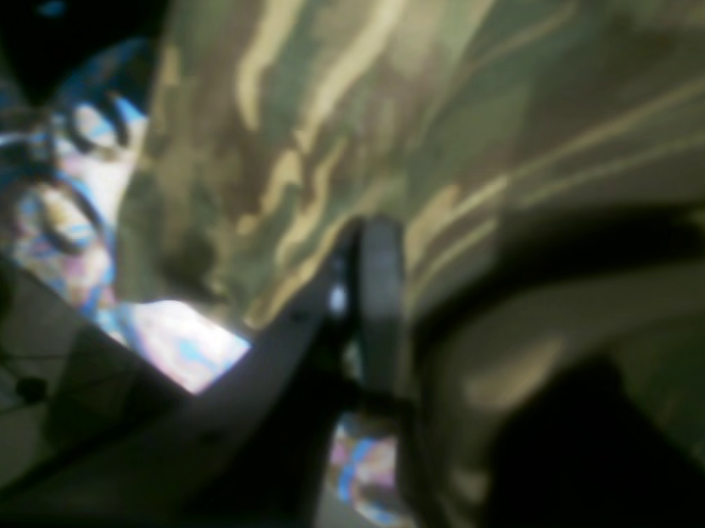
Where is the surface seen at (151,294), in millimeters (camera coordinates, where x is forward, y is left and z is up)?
(224, 91, -14)

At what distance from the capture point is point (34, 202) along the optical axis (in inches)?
10.28

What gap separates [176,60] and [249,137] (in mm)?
43

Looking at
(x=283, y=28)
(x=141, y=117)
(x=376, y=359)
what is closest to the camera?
(x=376, y=359)

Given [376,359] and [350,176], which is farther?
[350,176]

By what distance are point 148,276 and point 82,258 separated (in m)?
0.061

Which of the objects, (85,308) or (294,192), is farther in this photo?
(85,308)

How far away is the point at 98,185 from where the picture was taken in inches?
9.80

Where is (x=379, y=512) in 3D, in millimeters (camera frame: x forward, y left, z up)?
(231, -14, -125)

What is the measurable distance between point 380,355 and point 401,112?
0.114 m

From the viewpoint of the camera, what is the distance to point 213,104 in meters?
0.194

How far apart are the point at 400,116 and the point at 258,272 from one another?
92 millimetres

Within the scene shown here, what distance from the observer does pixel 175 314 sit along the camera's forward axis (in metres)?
0.247

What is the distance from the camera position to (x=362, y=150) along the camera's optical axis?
183mm

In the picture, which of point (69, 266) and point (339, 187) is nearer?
point (339, 187)

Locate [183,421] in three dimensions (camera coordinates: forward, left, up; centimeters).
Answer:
(6.2, 2.2, -2.1)

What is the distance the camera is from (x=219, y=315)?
22.6cm

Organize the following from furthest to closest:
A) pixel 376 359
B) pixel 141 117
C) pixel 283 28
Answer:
pixel 141 117 > pixel 283 28 > pixel 376 359

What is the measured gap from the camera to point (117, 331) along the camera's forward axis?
257 mm

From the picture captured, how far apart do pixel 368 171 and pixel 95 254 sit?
15.9 centimetres

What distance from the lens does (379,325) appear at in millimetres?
92

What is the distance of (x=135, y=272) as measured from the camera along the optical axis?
221 millimetres
